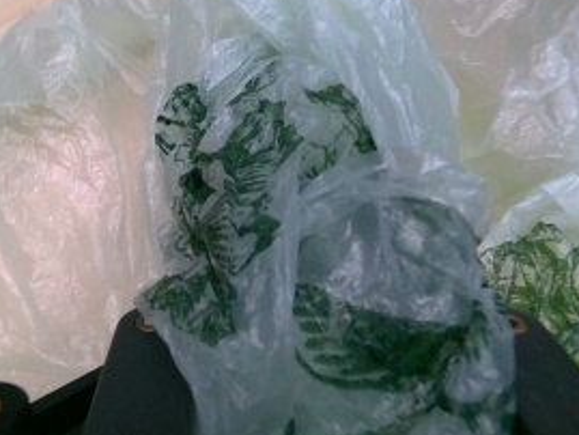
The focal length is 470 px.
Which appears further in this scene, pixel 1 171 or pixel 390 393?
pixel 1 171

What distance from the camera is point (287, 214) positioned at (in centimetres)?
7.6

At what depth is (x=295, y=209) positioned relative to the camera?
0.253 feet

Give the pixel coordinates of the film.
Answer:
(326, 291)

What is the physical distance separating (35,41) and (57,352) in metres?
0.13

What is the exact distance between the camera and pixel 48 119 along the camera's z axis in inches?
6.83

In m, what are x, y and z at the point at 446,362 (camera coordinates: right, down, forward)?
(0.022, 0.021, 0.067)

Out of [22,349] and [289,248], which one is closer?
[289,248]

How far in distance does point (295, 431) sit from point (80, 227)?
4.78 inches

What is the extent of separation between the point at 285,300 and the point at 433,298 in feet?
0.07

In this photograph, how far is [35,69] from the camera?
0.18m

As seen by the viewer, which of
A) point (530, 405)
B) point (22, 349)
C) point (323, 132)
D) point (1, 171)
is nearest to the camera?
point (530, 405)

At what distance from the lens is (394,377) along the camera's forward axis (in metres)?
0.07

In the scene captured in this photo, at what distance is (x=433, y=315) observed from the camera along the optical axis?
0.07m

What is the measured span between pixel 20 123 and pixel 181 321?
0.14 m

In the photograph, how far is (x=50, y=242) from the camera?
0.505 ft

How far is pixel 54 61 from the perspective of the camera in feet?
0.60

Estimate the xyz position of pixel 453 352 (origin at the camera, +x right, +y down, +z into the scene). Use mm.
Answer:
(23, 19, 68)
